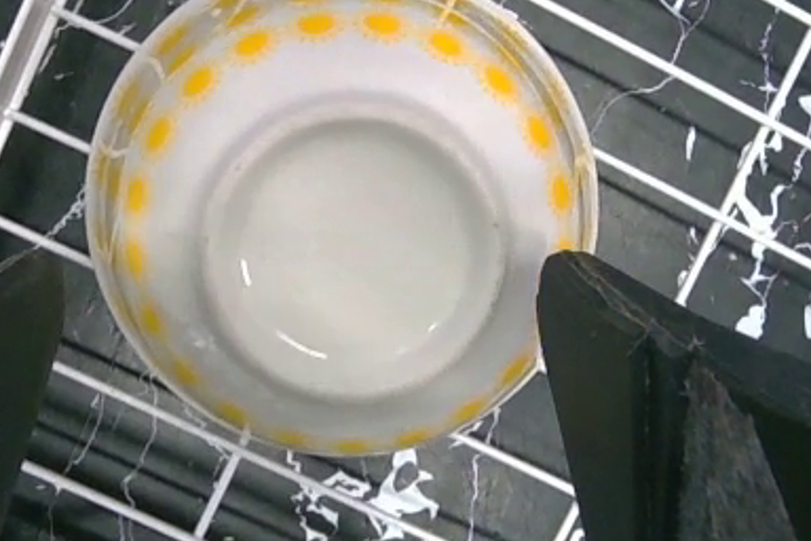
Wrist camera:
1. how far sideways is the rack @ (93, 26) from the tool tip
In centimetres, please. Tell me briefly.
5.0 cm left, roughly.
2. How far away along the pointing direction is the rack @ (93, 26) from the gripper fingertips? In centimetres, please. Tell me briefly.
Looks like 6.9 cm.
